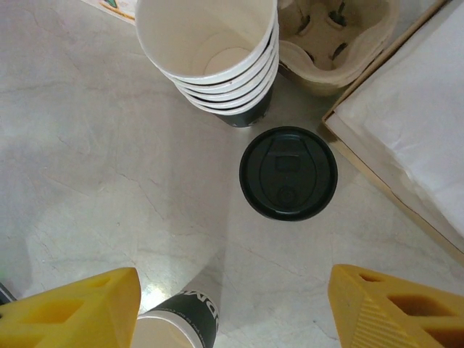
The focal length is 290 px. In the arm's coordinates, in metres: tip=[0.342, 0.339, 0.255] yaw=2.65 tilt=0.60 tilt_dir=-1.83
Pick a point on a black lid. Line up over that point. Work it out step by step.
Black lid: at (288, 173)
Going straight down, the gripper lands at: (266, 230)
Offset right in the image ≈ 0.025 m
Offset up in the image ≈ 0.055 m
Image right, in the arm's axes = (cos(yaw), sin(yaw)) = (cos(2.65), sin(2.65)) = (-0.882, 0.472)
Image up, in the arm's axes = (-sin(yaw), cos(yaw)) = (-0.472, -0.882)
Move = offset right × image right + offset up × image up = 0.025 × (-0.882, 0.472) + 0.055 × (-0.472, -0.882) = (-0.048, -0.037) m
New position = tip + move = (0.342, 0.339) + (-0.048, -0.037) = (0.294, 0.302) m
Distance to move = √((-0.048)² + (-0.037)²) = 0.061 m
Lined up to begin with (within 0.02 m)? 0.061 ≥ 0.02, so no
